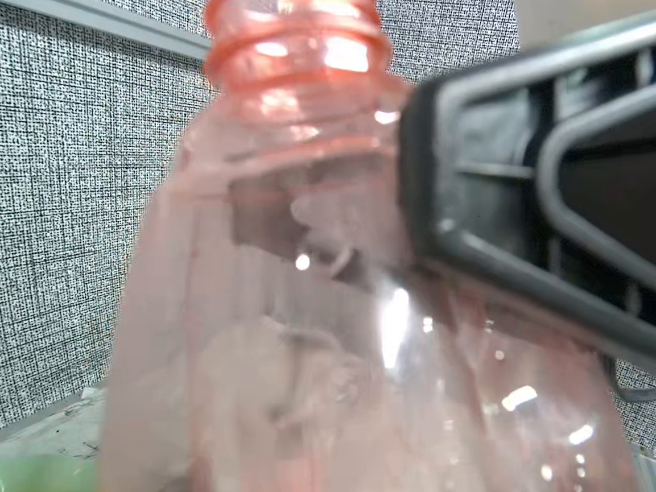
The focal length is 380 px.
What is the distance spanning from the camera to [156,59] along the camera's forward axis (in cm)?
58.3

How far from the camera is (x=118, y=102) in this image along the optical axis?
1.818 feet

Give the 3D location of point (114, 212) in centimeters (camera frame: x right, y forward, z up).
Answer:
(-30.1, 59.0, 4.4)

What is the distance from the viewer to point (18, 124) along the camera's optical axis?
47.1 centimetres

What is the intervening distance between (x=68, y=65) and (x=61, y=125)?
2.61 inches

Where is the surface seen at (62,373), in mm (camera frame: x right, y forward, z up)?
(-368, 579, -169)

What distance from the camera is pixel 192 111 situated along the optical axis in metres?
0.657

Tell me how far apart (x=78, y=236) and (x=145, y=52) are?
0.828ft

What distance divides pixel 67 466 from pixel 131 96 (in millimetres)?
432

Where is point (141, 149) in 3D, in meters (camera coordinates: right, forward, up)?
(-0.268, 0.601, 0.132)

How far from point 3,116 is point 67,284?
0.206m

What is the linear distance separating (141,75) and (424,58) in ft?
1.439

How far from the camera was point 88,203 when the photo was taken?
55.6cm

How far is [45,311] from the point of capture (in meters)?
0.543

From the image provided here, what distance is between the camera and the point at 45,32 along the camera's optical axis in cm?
46.9

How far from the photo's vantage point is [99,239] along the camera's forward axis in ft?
1.907

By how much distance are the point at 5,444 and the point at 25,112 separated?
349mm

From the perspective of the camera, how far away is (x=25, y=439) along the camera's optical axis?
1.556 feet
